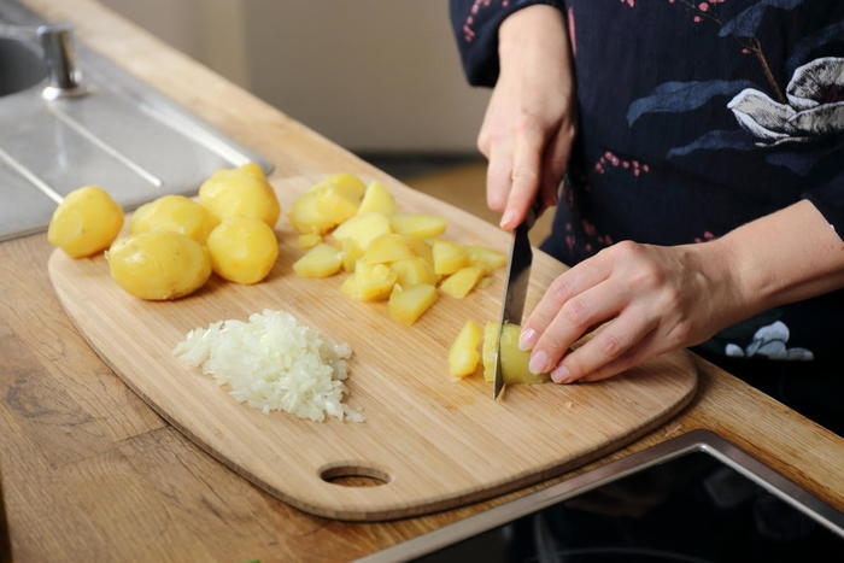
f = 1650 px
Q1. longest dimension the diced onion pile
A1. 12.9 centimetres

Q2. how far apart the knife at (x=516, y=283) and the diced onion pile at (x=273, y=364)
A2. 18.7 centimetres

